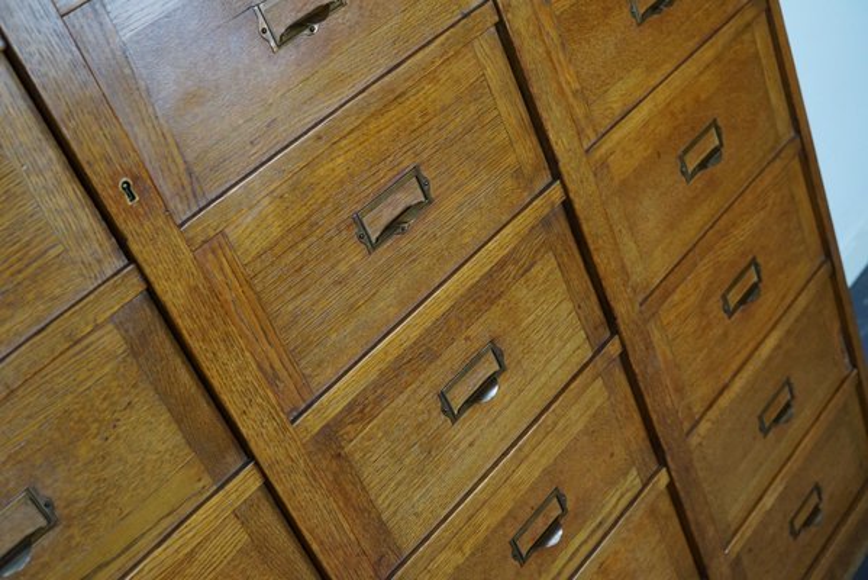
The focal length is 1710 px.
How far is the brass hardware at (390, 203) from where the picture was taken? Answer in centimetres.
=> 152.9
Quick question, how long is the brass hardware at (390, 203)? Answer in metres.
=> 0.083
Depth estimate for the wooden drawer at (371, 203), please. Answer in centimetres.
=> 151.5
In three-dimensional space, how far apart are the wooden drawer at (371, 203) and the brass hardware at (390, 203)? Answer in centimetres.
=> 2.1
